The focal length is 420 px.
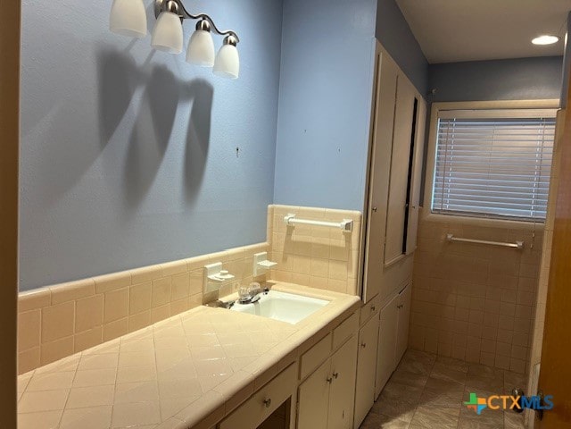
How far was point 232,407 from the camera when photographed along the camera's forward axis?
3.94 ft

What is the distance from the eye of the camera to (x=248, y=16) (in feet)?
7.04

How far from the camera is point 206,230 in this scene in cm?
197

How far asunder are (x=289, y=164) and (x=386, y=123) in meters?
0.62

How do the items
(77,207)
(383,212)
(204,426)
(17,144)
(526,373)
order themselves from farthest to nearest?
1. (526,373)
2. (383,212)
3. (77,207)
4. (204,426)
5. (17,144)

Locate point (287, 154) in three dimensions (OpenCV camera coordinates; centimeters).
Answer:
(1, -36, 249)

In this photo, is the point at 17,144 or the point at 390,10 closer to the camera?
the point at 17,144

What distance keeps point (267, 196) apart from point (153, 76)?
1040mm

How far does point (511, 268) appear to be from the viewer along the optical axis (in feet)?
11.4

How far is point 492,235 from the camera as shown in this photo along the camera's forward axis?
3.52 m

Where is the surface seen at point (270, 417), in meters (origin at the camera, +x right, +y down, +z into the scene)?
(-0.06, 0.81, 1.67)

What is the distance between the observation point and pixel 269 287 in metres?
2.37

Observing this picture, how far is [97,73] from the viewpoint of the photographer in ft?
4.53

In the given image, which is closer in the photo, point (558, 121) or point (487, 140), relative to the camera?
point (558, 121)

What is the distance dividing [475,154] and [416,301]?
4.60 feet

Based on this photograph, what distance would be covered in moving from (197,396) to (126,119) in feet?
3.17

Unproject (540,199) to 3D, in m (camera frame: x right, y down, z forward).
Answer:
(2.07, -0.12, 3.41)

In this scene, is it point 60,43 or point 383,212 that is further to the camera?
point 383,212

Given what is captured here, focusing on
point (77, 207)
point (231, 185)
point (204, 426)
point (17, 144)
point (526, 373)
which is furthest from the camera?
point (526, 373)

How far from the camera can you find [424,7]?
261 cm

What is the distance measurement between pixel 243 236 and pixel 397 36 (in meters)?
1.61

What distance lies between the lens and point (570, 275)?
90cm

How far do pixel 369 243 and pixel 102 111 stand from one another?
1525 mm
